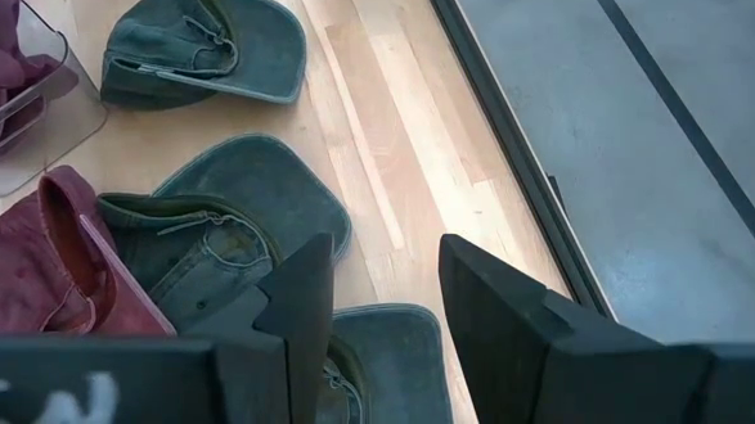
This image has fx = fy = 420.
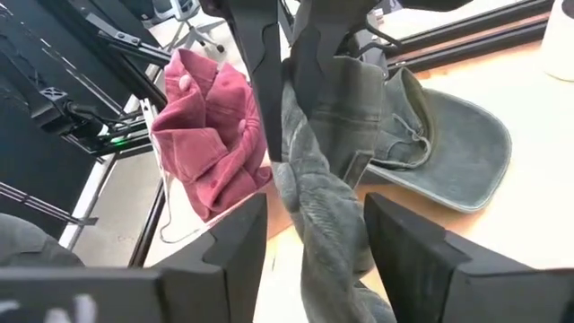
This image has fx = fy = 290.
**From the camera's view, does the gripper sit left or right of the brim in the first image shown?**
Right

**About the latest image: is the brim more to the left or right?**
Right

